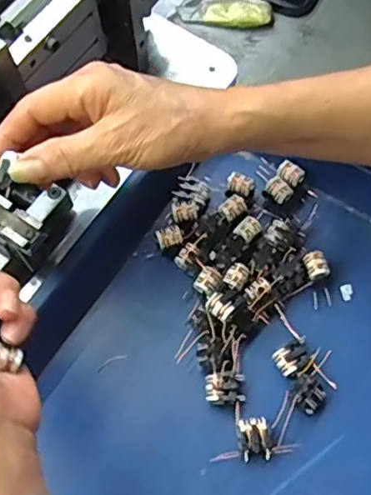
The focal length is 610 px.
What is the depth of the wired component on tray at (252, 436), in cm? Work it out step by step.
Edge pixels: (247, 418), (247, 462)
Real span ≈ 2.7 cm
Apparent span = 462 − 418 = 44 px
Depth = focal length × real span ÷ apparent span = 610 × 2.7 ÷ 44 = 37.4 cm
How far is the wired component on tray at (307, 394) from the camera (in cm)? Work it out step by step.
Edge pixels: (309, 373), (309, 416)
Real span ≈ 2.6 cm
Apparent span = 416 − 373 = 43 px
Depth = focal length × real span ÷ apparent span = 610 × 2.6 ÷ 43 = 36.9 cm
